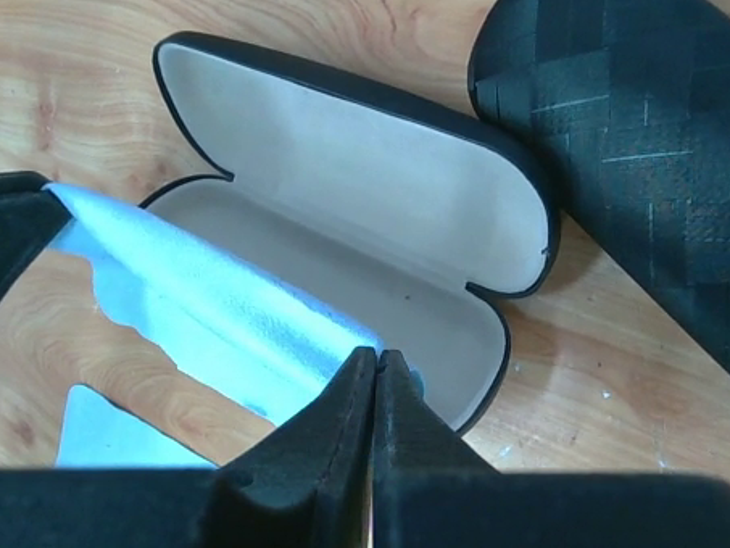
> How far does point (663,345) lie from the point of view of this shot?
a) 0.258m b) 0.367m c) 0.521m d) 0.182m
d) 0.182m
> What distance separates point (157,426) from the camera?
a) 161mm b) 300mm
b) 300mm
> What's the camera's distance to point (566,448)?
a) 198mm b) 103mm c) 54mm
a) 198mm
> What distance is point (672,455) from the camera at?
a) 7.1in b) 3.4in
a) 7.1in
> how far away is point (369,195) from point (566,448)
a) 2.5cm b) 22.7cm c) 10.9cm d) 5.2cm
c) 10.9cm
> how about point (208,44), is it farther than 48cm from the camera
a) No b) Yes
a) No
